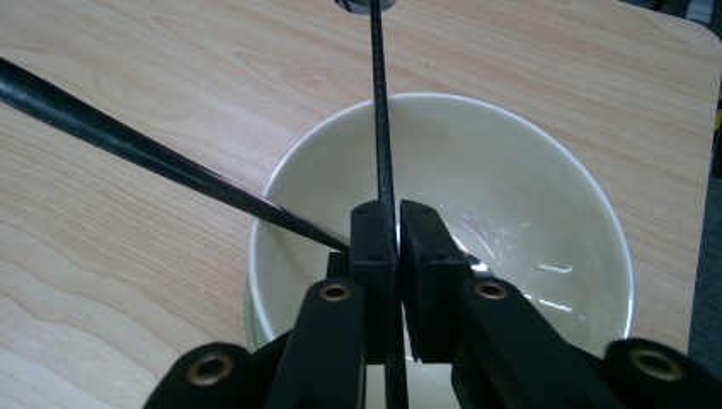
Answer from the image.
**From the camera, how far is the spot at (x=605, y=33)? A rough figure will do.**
Roughly 10 inches

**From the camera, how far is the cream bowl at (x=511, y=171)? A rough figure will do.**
Roughly 6 inches

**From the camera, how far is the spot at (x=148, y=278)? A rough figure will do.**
Roughly 7 inches

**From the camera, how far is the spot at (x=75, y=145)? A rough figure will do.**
Roughly 9 inches

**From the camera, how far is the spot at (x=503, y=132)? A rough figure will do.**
Roughly 6 inches

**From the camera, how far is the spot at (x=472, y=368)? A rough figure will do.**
Roughly 3 inches

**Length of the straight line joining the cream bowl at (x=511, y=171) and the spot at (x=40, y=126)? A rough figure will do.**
Roughly 11 inches

